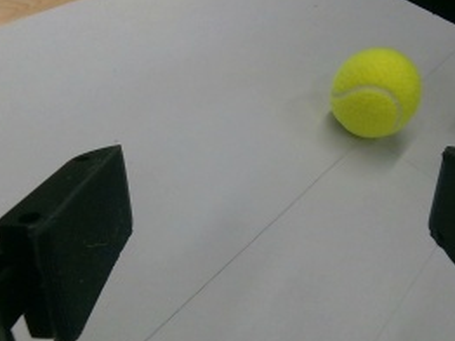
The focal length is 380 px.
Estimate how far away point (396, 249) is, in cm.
25.1
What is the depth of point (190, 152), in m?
0.273
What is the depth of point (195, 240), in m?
0.232
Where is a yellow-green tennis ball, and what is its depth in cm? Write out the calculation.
Position in the image: (375, 89)
Endpoints: (332, 93), (421, 93)
Span in pixels = 421 - 332 = 89 px
Real span ≈ 6.3 cm
Depth = focal length · real span / span in pixels = 380 · 6.3 / 89 = 26.9 cm
